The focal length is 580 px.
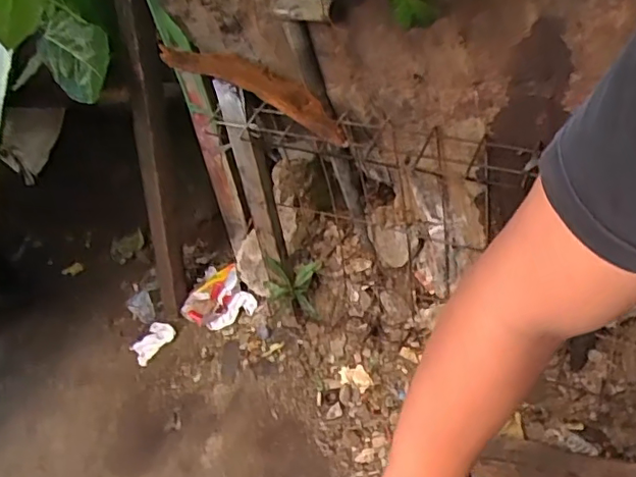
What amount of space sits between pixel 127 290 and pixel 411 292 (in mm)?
862

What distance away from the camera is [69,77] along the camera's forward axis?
1229mm

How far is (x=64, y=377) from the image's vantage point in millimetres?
1570

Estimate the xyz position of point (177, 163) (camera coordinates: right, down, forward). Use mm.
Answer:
(-362, -194, 1533)

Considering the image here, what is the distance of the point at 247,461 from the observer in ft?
4.319

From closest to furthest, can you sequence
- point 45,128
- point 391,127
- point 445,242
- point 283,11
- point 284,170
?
point 283,11 < point 391,127 < point 445,242 < point 284,170 < point 45,128

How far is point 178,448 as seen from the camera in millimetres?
1349

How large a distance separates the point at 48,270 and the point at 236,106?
3.358 feet

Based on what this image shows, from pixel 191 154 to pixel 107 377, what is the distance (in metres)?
0.624

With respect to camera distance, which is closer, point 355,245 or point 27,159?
point 355,245

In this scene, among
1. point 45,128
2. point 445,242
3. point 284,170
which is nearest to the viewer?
point 445,242

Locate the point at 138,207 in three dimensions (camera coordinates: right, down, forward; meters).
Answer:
(-0.675, -0.117, 2.237)

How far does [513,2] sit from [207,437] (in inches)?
43.48

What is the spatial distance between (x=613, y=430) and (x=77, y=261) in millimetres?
1534

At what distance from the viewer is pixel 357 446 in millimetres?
1283

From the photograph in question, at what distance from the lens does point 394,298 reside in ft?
4.412

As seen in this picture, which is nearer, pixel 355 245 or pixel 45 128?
pixel 355 245

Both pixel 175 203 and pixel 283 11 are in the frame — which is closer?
pixel 283 11

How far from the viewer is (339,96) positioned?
1.025 m

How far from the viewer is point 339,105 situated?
104.3cm

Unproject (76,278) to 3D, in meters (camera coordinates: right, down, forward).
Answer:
(-0.732, 0.123, 1.823)

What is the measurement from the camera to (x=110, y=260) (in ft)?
5.990

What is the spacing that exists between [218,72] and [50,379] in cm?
98.1
